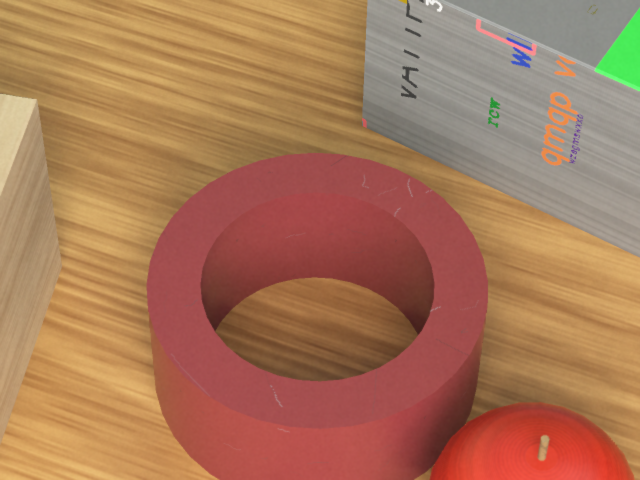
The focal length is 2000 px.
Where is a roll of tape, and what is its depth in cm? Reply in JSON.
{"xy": [316, 239], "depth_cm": 69.2}
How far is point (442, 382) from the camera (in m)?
0.626
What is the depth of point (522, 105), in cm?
69.3
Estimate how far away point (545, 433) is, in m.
0.601
